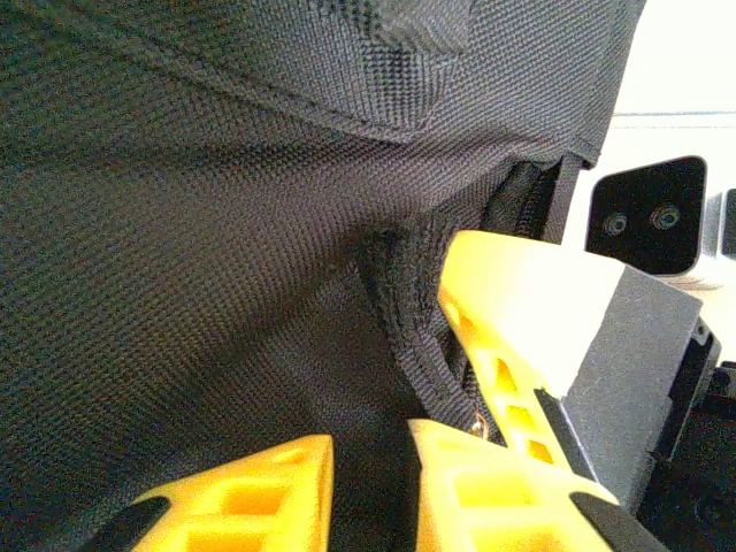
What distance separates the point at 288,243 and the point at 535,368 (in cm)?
5.5

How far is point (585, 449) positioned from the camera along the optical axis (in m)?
0.092

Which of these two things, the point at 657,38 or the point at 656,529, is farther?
the point at 657,38

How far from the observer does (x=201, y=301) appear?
0.068 m

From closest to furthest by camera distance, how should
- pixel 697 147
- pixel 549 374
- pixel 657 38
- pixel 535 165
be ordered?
1. pixel 549 374
2. pixel 535 165
3. pixel 657 38
4. pixel 697 147

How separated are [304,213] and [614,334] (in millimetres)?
71

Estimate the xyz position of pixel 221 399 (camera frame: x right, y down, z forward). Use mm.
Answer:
(-25, 22, 79)

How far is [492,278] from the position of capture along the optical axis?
0.099m

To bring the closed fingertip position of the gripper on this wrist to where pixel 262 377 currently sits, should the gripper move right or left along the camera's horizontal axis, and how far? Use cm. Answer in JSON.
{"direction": "left", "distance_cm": 1.9}

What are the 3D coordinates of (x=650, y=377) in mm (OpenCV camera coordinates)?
(65, 23, 101)

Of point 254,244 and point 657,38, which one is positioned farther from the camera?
point 657,38

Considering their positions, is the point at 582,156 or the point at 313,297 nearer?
the point at 313,297

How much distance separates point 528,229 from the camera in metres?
0.115

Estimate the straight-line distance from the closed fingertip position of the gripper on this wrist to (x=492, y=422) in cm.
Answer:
3.6

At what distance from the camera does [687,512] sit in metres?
0.104

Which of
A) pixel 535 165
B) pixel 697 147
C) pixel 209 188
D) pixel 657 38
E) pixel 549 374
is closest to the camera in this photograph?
pixel 209 188

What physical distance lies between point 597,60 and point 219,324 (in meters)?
0.096

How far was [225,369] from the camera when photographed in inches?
3.03

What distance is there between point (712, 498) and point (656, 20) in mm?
596

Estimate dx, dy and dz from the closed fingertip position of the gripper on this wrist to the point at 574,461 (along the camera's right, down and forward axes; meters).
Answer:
(0.044, 0.004, 0.001)

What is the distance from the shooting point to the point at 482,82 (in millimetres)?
82

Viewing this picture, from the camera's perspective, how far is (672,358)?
0.105m

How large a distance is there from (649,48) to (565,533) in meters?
0.685

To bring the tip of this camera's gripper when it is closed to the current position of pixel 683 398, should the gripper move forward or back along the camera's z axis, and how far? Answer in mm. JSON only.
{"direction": "forward", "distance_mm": 25}

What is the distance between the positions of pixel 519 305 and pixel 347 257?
0.039 meters

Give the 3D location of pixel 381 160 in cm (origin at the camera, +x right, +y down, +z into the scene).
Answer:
(0.3, -2.0, 7.8)

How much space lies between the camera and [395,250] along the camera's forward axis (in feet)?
0.290
